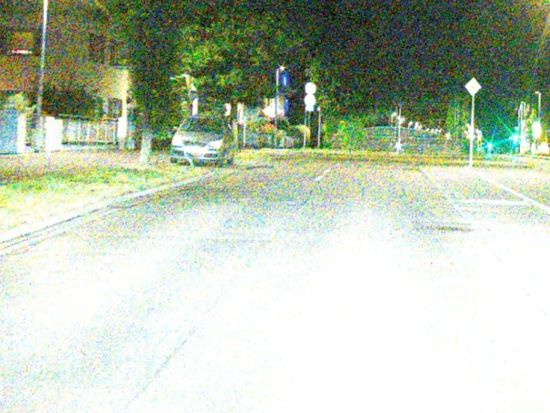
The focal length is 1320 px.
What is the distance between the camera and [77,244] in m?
15.6

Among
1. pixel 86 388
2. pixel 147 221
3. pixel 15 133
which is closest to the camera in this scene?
pixel 86 388

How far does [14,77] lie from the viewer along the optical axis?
63.9 meters

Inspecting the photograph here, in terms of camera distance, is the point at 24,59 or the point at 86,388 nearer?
the point at 86,388

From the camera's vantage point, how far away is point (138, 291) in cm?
1182

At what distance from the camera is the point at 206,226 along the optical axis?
1823 cm

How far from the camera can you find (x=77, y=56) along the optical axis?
63.4 meters

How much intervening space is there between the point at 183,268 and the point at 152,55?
55.0 feet

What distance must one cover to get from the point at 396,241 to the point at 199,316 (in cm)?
681

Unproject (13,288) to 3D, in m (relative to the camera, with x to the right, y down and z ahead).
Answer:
(-2.26, 0.67, 11.79)

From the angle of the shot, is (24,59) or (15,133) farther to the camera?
(24,59)

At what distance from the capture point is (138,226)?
18.3 meters

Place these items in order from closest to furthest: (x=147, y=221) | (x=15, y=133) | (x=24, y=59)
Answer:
1. (x=147, y=221)
2. (x=15, y=133)
3. (x=24, y=59)

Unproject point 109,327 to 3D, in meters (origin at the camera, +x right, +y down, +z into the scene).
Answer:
(-1.19, 0.83, 9.81)

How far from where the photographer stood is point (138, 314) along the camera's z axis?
10446 mm

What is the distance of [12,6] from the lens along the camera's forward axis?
64002 mm

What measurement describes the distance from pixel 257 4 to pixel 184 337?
130ft

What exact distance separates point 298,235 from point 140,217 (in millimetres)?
3031

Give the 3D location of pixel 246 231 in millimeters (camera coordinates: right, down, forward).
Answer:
(-372, 307, 17835)

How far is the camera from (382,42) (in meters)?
76.6

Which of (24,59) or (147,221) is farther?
(24,59)

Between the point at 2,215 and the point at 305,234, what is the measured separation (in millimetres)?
3865

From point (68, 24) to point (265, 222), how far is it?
4602 cm
